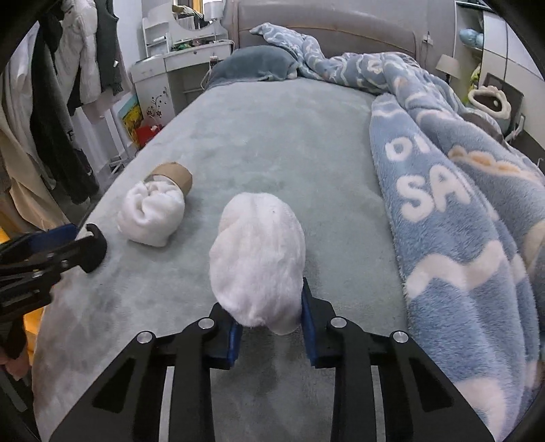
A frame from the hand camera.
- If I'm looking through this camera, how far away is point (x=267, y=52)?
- 0.671 metres.
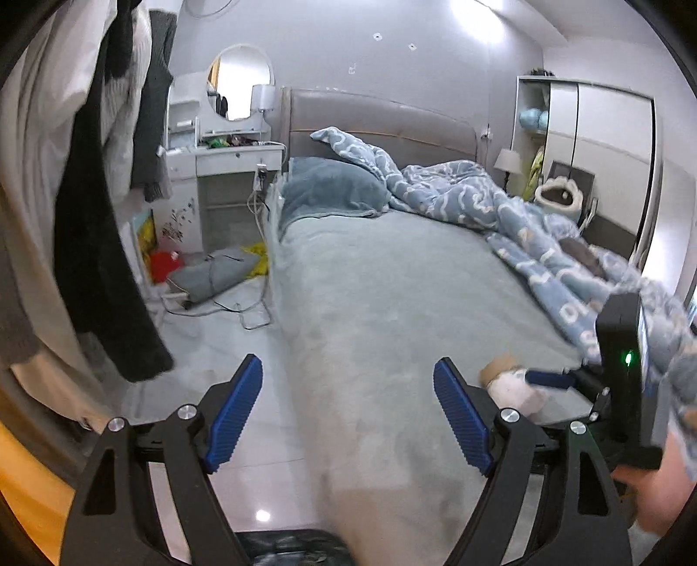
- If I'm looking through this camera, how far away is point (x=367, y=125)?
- 1.445 metres.
